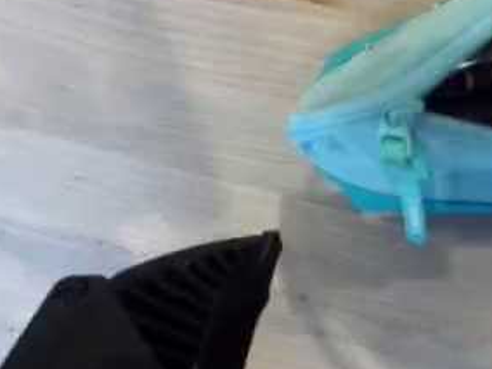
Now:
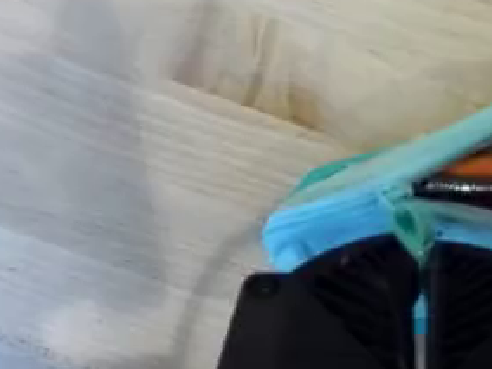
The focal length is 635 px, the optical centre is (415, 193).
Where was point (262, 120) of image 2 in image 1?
[279, 3]
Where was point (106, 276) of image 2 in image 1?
[162, 177]
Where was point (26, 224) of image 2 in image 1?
[84, 136]
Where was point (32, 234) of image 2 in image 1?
[90, 145]
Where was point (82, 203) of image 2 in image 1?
[127, 110]
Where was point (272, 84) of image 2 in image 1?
out of view
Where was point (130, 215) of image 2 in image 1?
[173, 117]
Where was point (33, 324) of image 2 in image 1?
[108, 227]
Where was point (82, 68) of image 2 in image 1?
out of view
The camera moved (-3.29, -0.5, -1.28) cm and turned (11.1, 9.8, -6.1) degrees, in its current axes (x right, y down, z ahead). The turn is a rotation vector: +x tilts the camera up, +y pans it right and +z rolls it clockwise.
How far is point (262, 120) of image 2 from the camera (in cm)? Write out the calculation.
Same point in image 1: (279, 3)
Lens distortion: small
Corrected for the turn = (279, 3) rotated by (-11.1, -9.8, 6.1) degrees = (183, 106)
Disparity in x = 183 - 262 = -79 px
Pixels from centre = 183 - 415 = -232 px
Depth = (focal length · move right - pixels from centre · move ahead) / disparity = (635 · (-3.29) - (-232) · (-1.28)) / (-79) = (-2089.15 - 296.96) / (-79) = -2386.11 / (-79) = 30.2 cm
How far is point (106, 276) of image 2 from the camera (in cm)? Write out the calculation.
Same point in image 1: (162, 177)
Lens distortion: small
Corrected for the turn = (162, 177) rotated by (-11.1, -9.8, 6.1) degrees = (19, 269)
Disparity in x = 19 - 106 = -87 px
Pixels from centre = 19 - 415 = -396 px
Depth = (focal length · move right - pixels from centre · move ahead) / disparity = (635 · (-3.29) - (-396) · (-1.28)) / (-87) = (-2089.15 - 506.88) / (-87) = -2596.03 / (-87) = 29.8 cm
